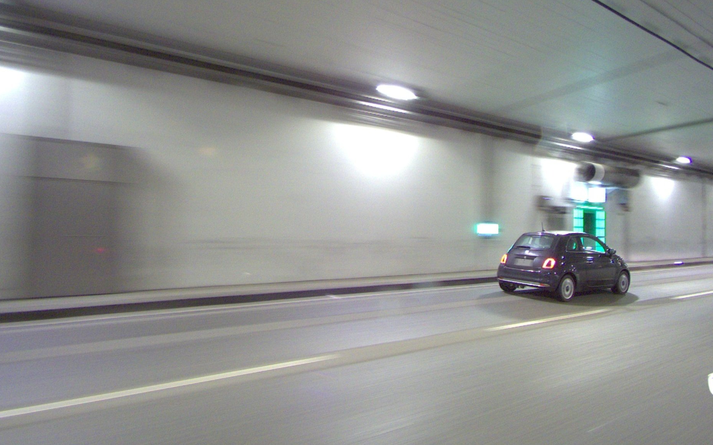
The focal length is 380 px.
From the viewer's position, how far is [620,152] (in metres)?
16.9

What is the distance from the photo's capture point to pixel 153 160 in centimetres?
774

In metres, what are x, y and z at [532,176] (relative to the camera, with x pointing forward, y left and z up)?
(13.97, -6.52, 1.63)

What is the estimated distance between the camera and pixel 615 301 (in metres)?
7.78

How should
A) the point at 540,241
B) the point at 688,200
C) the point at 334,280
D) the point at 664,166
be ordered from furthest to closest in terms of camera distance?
the point at 688,200 > the point at 664,166 > the point at 334,280 > the point at 540,241

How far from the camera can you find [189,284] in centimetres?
797

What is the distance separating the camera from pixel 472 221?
12327 mm

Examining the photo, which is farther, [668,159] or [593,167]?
[668,159]

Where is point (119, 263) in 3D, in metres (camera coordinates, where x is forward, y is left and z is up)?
(7.26, 4.50, -0.75)

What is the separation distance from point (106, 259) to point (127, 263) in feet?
1.30

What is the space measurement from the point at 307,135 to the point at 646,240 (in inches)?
706

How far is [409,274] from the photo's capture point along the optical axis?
10383 millimetres

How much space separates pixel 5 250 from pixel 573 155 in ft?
57.2

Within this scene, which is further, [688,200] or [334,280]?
[688,200]

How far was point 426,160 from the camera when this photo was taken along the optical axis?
11.3 metres

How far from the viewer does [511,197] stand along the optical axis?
13332 millimetres

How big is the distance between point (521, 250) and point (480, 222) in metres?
4.86

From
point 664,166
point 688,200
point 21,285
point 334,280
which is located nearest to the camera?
point 21,285

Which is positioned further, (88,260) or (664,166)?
(664,166)

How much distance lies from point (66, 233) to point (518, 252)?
8.61 meters

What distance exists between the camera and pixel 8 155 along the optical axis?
6494 millimetres

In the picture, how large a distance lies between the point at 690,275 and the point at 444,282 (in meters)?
9.04

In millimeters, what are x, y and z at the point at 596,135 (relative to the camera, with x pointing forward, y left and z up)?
(15109, -9606, 3326)
